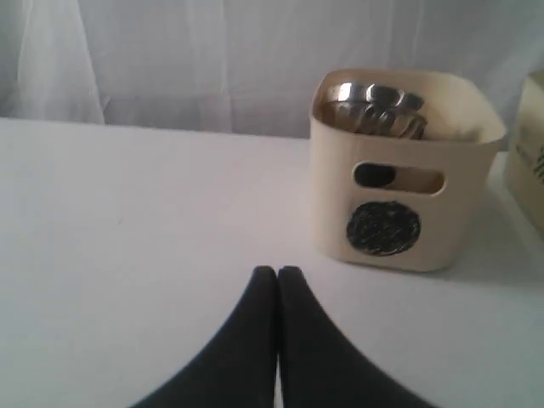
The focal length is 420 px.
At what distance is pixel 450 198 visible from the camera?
0.37m

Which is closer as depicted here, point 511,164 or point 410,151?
point 410,151

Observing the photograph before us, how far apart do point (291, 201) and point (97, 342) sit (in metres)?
0.28

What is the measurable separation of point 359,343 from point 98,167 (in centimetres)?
45.3

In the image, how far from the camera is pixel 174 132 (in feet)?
2.49

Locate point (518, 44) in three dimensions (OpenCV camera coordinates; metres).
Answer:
(0.394, -0.224, 0.672)

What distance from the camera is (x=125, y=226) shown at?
48.6cm

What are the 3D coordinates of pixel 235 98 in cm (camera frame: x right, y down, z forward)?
(-6.3, -15.9, 76.5)

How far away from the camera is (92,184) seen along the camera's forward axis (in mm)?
573

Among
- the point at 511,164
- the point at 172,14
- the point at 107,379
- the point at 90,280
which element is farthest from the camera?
the point at 172,14

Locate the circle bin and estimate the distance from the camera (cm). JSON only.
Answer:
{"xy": [399, 204], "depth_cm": 37.7}

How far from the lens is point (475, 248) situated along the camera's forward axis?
1.528 feet

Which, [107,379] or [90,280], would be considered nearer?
[107,379]

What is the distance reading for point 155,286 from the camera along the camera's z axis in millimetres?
397

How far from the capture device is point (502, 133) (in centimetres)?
36.5

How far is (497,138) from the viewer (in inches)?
13.90

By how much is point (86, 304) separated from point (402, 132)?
0.35 metres

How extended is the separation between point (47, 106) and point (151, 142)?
264 millimetres
